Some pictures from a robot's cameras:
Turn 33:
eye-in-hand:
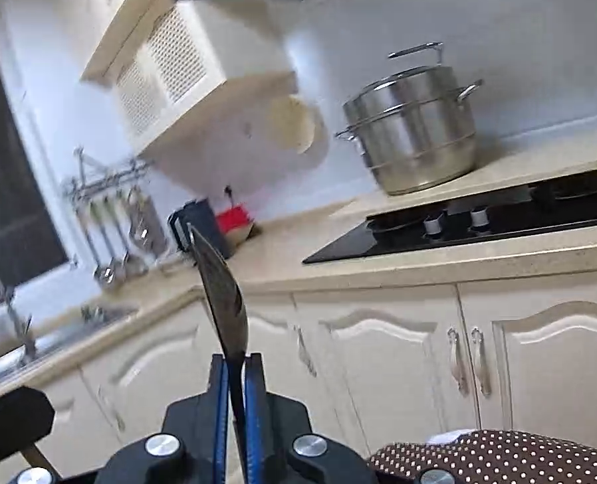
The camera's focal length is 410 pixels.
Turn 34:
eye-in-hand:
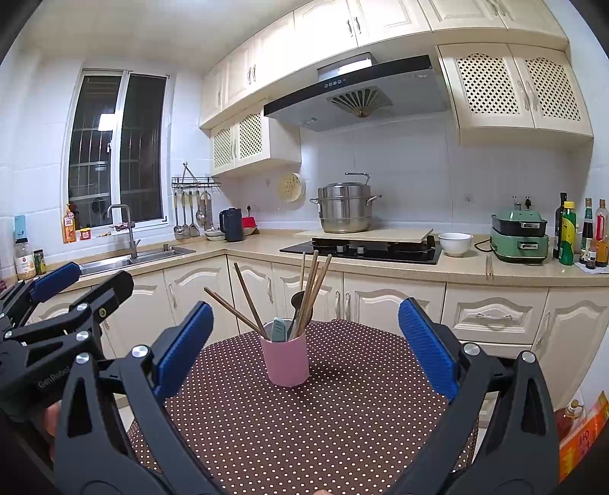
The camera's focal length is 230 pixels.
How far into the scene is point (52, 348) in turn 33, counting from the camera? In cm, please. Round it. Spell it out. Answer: one hundred five centimetres
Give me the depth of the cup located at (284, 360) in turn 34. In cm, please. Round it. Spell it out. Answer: thirty-six centimetres
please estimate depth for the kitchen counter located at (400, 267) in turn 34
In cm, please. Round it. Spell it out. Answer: seventy-eight centimetres
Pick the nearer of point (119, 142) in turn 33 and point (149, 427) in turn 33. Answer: point (149, 427) in turn 33
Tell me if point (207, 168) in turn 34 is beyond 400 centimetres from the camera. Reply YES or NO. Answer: NO
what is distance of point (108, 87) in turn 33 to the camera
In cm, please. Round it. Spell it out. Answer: one hundred sixty-four centimetres
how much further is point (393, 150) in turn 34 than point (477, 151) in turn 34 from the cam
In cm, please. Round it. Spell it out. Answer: thirty-one centimetres
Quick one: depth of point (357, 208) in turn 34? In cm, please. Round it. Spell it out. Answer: one hundred eleven centimetres
